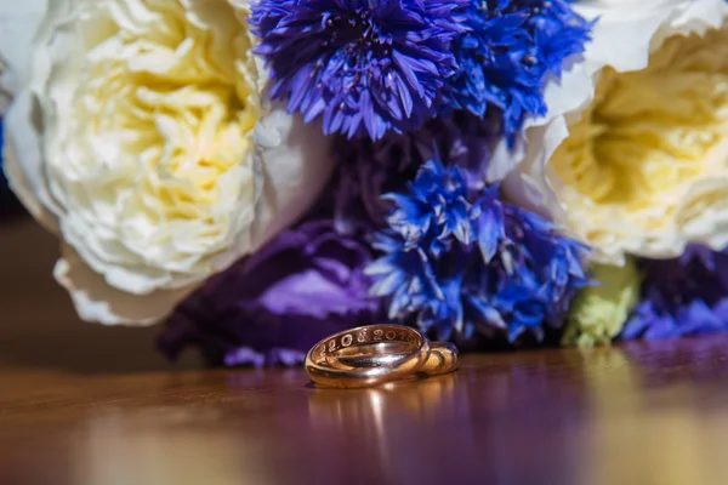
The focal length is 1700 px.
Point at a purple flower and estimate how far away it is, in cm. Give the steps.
Location: (277, 301)
Edge pixels: (160, 347), (369, 260)
Size in the image = √((369 - 160)² + (347 - 260)²) = 226 px
True size ≈ 4.5 cm
Distance = focal length · true size / size in the image = 1700 · 4.5 / 226 = 33.8 cm
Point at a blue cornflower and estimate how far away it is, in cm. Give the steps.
Location: (472, 262)
Edge pixels: (385, 230), (572, 294)
Size in the image = √((572 - 385)² + (294 - 230)²) = 198 px
True size ≈ 3.8 cm
Distance = focal length · true size / size in the image = 1700 · 3.8 / 198 = 32.6 cm
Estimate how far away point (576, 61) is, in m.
0.321
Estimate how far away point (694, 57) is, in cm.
34.2
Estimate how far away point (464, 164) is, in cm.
32.4
